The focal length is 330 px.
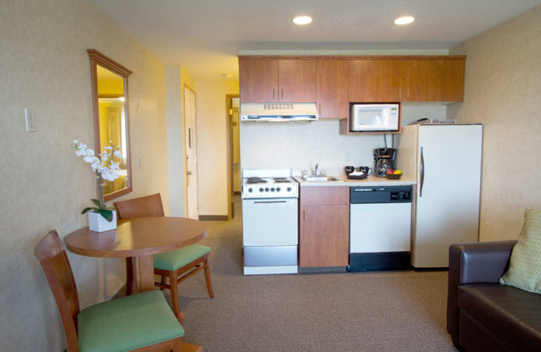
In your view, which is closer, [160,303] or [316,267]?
[160,303]

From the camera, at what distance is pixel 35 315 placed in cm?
179

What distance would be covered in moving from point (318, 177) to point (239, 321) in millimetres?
1751

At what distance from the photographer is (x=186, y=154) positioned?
475 centimetres

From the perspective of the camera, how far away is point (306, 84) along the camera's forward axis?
3.55 metres

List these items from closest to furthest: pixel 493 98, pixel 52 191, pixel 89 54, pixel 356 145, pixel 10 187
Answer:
pixel 10 187, pixel 52 191, pixel 89 54, pixel 493 98, pixel 356 145

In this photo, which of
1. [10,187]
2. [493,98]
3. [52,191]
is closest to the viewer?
[10,187]

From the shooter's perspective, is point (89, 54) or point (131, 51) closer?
point (89, 54)

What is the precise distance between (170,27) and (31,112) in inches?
64.5

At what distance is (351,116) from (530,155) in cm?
161

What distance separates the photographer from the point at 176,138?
452 cm

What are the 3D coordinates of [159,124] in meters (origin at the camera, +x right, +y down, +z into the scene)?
(-1.41, -0.65, 4.20)

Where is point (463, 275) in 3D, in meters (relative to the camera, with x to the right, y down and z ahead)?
(1.18, 0.61, 2.04)

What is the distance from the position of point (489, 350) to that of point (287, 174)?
2498mm

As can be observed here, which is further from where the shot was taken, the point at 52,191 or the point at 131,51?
the point at 131,51

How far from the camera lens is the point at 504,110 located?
3020 mm

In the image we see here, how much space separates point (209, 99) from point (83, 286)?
3791 millimetres

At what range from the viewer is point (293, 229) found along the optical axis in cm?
336

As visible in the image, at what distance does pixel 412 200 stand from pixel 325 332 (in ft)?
5.61

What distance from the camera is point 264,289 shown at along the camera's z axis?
10.1 ft

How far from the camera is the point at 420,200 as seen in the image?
10.9ft

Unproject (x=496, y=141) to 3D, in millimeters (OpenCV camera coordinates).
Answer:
(2124, -327, 3123)

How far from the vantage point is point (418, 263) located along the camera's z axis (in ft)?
11.2
